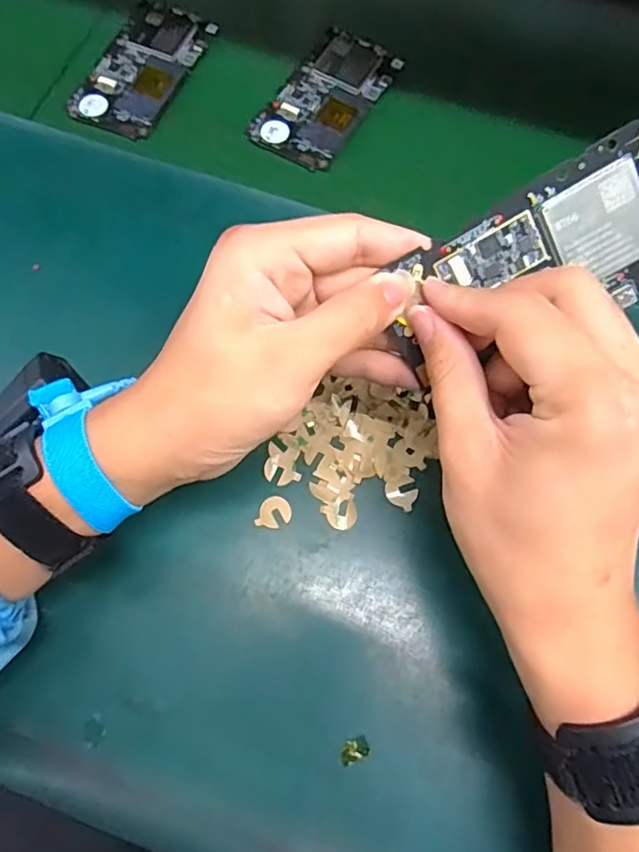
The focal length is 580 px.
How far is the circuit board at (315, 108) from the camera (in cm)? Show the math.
Edges: (370, 41), (282, 157)
Actual size ≈ 10.7 cm
Size in the image = sqrt((370 - 282)^2 + (157 - 41)^2) = 146 px
Distance from the camera = focal length * actual size / size in the image = 580 * 10.7 / 146 = 42.5 cm
